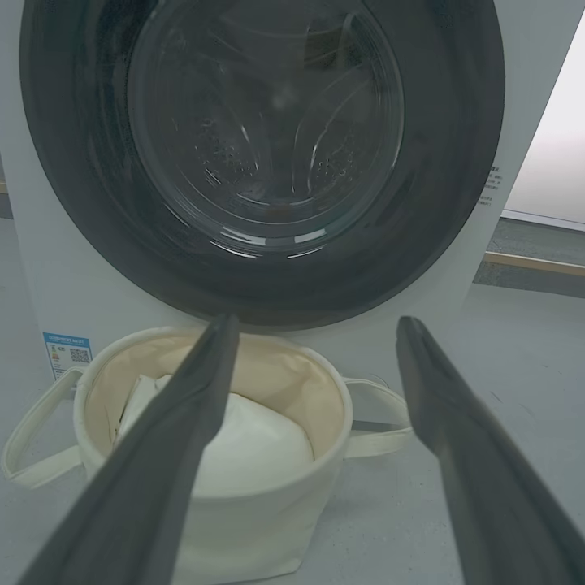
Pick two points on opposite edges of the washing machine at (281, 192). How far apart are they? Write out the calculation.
Physical span ≈ 60.8 cm
Endpoints: (8, 192), (508, 192)
Span in pixels = 508 - 8 = 500 px
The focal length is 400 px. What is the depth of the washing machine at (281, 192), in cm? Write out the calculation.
Distance = focal length · physical span / span in pixels = 400 · 60.8 / 500 = 48.6 cm
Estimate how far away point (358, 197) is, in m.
0.507
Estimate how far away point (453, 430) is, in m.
0.072
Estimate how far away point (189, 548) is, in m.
0.416
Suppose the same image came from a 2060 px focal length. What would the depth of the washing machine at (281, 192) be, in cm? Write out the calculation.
Distance = focal length · physical span / span in pixels = 2060 · 60.8 / 500 = 250.5 cm
